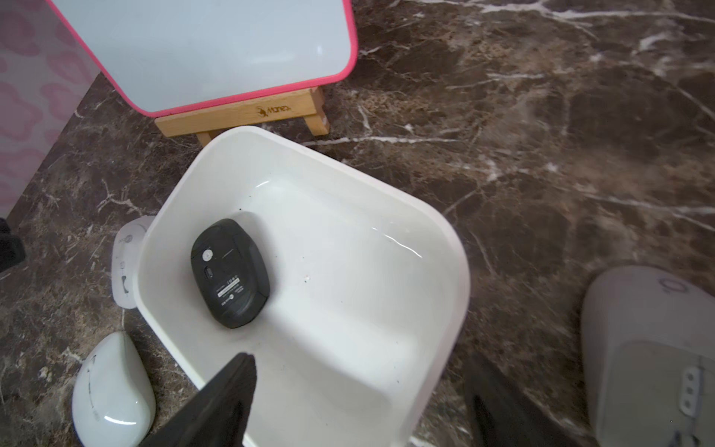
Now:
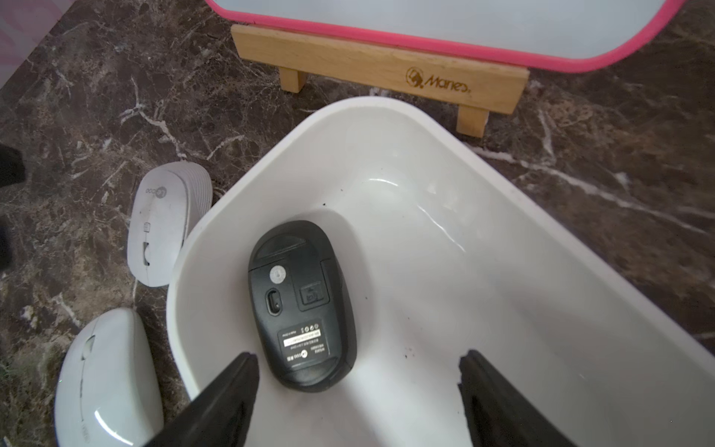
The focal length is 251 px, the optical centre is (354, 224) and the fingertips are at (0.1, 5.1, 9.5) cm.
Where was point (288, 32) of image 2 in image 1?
[187, 112]
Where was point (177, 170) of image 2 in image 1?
[138, 222]
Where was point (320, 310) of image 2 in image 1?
[237, 265]
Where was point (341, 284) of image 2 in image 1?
[249, 247]
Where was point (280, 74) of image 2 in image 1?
[200, 140]
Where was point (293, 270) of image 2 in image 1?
[215, 248]
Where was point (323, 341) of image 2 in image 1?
[242, 283]
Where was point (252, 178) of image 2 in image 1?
[172, 198]
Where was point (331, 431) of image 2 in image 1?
[268, 349]
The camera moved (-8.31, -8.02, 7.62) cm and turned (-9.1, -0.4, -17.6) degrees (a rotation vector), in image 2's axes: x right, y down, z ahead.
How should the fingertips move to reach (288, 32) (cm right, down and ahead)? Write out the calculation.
Match in image 1: (187, 112)
Lens distortion: small
Without the rotation = (187, 112) rotated by (9.1, 0.4, 17.6) degrees = (224, 9)
Disparity in x = 224 - 288 = -64 px
Pixels from centre = 224 - 354 = -130 px
Depth = (focal length * move right - pixels from centre * move ahead) / disparity = (251 * (-8.31) - (-130) * 7.62) / (-64) = (-2085.81 - (-990.6)) / (-64) = -1095.21 / (-64) = 17.1 cm
Right of the camera ~ -4.6 cm
Down from the camera ~ -12.2 cm
From the fingertips = (right, down, depth) - fingertips = (-4.6, -12.2, 17.1) - (0.1, 5.1, 9.5) = (-4.7, -17.3, 7.6) cm
Between the fingers? no
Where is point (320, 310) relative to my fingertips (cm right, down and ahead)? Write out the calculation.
Match in image 1: (237, 265)
Lens distortion: small
Without the rotation = (237, 265) rotated by (9.1, 0.4, 17.6) degrees = (239, 189)
Disparity in y = 189 - 310 = -121 px
Pixels from centre = 189 - 224 = -35 px
Depth = (focal length * move down - pixels from centre * move ahead) / disparity = (251 * (-8.02) - (-35) * 7.62) / (-121) = (-2013.02 - (-266.7)) / (-121) = -1746.32 / (-121) = 14.4 cm
Right of the camera ~ -1.9 cm
Down from the camera ~ 4.6 cm
From the fingertips = (right, down, depth) - fingertips = (-1.9, 4.6, 14.4) - (0.1, 5.1, 9.5) = (-2.0, -0.5, 4.9) cm
Between the fingers? no
